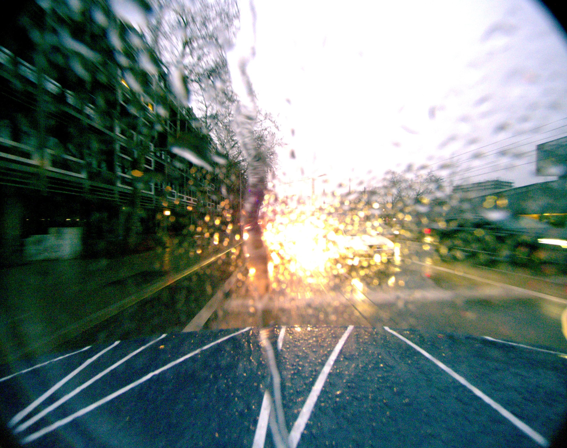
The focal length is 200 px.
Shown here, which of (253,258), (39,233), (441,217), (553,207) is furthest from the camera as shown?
(441,217)

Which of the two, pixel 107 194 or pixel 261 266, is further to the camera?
pixel 107 194

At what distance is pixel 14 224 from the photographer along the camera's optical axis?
10.4 metres

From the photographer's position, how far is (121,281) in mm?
5571

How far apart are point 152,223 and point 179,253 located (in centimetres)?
2051

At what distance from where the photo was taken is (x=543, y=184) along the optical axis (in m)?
27.3

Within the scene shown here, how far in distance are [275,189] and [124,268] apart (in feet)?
182

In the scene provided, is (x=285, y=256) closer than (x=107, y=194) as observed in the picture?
Yes

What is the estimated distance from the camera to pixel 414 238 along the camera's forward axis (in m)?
16.0

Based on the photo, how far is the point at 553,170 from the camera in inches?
1162

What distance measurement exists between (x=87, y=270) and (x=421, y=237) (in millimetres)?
20823

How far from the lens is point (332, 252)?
30.8 ft

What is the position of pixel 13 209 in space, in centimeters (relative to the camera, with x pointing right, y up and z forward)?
(-1410, 89, 1037)

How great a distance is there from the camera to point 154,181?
2039cm

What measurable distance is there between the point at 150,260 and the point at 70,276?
2.77m

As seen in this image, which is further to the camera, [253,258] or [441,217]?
[441,217]

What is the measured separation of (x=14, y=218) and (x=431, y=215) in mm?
69732

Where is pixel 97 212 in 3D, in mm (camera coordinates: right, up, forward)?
(-19901, 1417, 21111)

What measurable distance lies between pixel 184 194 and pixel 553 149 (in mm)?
54240

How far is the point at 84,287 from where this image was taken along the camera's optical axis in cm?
513

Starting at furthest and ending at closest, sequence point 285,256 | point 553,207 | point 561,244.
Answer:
point 553,207
point 285,256
point 561,244

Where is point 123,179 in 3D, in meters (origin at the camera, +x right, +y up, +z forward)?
(-14.33, 4.12, 17.69)

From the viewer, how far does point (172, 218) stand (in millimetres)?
32215
